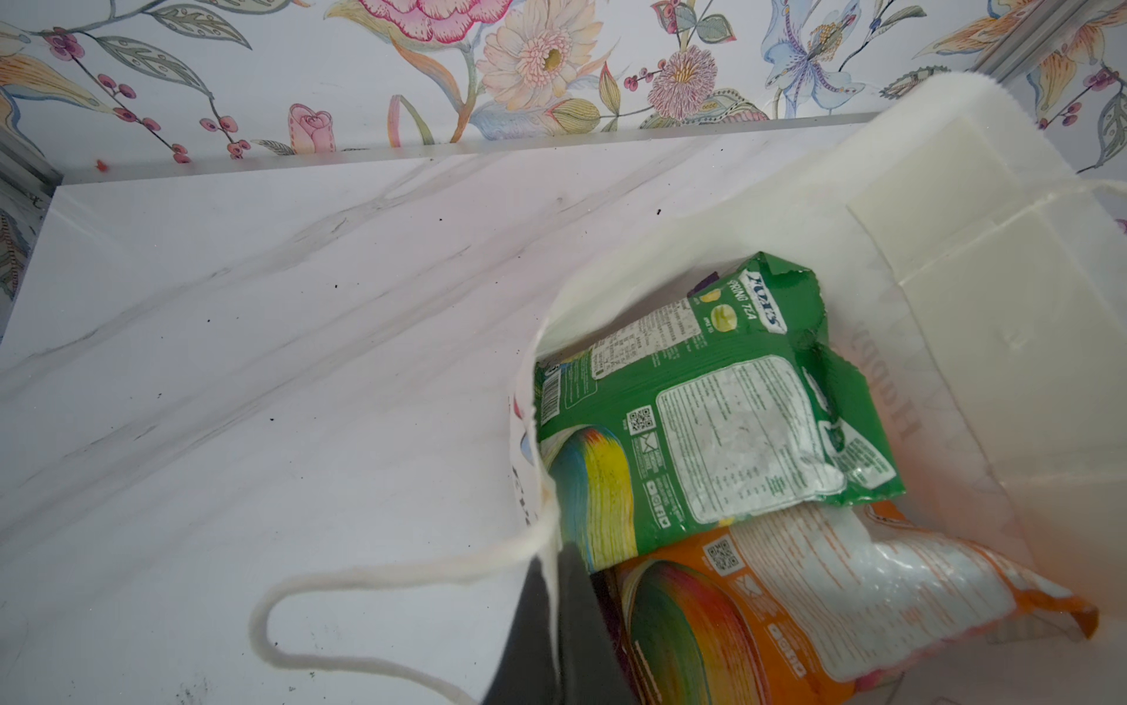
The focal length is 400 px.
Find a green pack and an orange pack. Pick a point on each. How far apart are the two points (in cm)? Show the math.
Green pack: at (710, 419), depth ≈ 16.4 cm
Orange pack: at (788, 608), depth ≈ 14.6 cm
Offset in the image plane ≈ 6.6 cm
Depth offset = 16.4 - 14.6 = 1.8 cm
Total distance = √(offset in the image plane² + depth offset²) = √(6.6² + 1.8²) = 6.8 cm
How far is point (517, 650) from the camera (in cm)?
6.4
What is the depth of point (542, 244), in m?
0.427
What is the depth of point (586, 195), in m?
0.460
